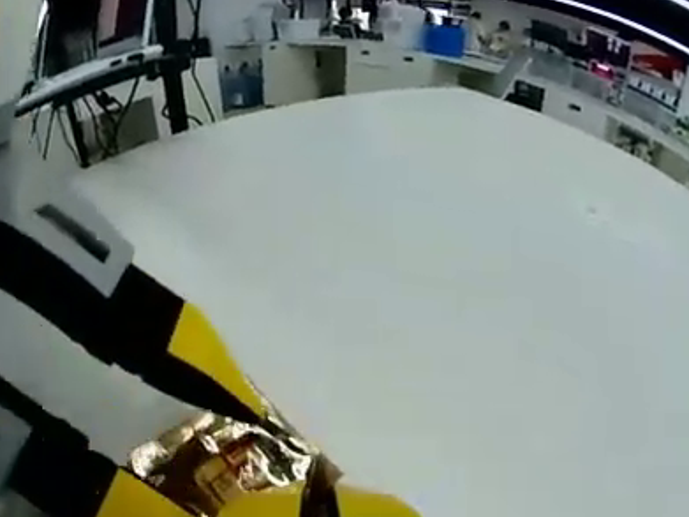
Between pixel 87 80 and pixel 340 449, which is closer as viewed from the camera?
pixel 340 449

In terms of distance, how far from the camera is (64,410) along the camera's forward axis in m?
0.125

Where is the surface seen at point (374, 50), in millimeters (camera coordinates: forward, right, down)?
(2464, 240, -1573)

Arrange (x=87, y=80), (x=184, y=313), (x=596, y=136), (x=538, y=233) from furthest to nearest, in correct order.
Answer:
(x=596, y=136), (x=87, y=80), (x=538, y=233), (x=184, y=313)

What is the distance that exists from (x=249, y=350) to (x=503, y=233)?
20.2cm

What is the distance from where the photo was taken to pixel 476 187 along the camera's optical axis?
33.0cm

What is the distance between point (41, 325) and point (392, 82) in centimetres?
270.6

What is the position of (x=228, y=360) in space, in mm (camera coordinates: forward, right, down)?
(114, -38, 33)

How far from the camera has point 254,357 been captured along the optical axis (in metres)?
0.160

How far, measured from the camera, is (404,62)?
91.88 inches

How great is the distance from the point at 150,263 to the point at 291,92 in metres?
3.719

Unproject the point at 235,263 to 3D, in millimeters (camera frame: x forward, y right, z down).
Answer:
(219, -66, 2)

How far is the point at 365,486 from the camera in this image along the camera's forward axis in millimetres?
113

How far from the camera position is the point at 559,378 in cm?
15.4

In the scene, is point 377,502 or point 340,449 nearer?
point 377,502

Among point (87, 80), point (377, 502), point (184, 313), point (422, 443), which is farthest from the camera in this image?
point (87, 80)

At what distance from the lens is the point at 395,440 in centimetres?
12.9

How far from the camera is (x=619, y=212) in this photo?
341mm

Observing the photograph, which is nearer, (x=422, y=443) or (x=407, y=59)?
(x=422, y=443)

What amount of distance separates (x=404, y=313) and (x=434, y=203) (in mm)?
136

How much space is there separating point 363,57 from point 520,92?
1184 mm

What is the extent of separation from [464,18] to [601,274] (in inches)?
216.22

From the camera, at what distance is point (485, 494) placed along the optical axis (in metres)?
0.109
